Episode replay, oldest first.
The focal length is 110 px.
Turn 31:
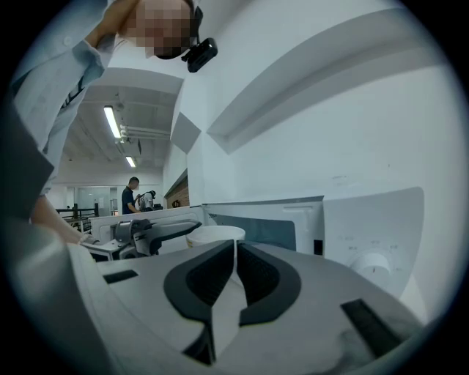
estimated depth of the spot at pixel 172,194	2735 mm
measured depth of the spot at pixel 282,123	426 mm
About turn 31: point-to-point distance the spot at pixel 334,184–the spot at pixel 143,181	5298 mm
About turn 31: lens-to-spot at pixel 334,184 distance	286 mm
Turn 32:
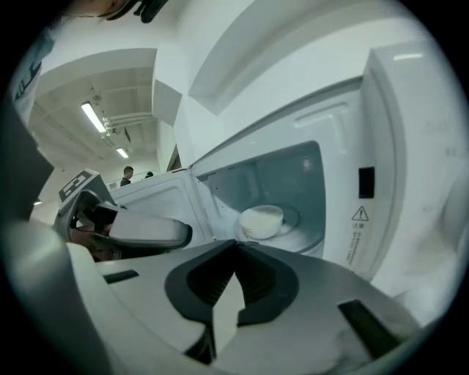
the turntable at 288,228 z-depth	239 mm
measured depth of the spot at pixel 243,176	406 mm
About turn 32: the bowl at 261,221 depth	222 mm
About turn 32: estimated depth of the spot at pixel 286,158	340 mm
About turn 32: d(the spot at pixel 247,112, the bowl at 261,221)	445 mm
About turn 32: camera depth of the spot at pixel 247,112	428 mm
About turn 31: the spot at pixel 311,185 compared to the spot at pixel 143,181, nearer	the spot at pixel 311,185
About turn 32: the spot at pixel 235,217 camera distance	359 mm
